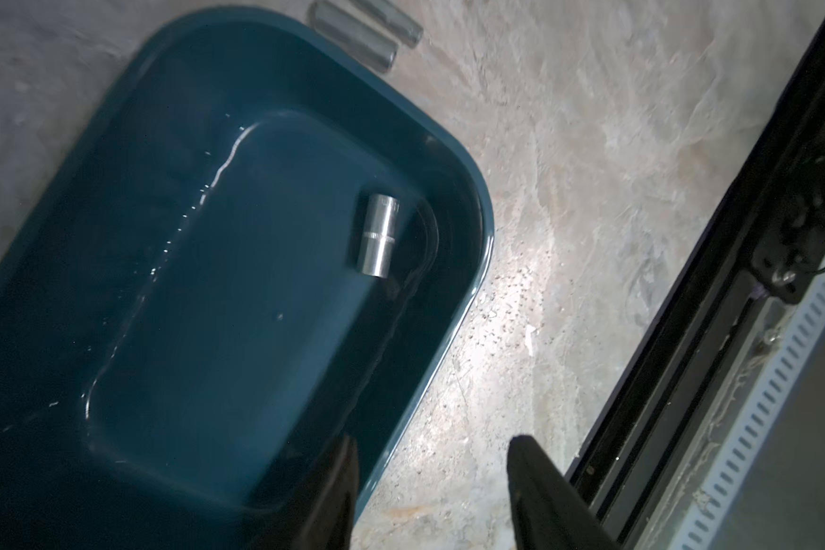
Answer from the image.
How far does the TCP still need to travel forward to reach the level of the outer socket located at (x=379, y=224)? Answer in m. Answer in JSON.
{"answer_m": 0.128}
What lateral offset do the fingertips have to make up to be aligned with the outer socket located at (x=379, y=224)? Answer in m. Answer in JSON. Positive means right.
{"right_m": -0.033}
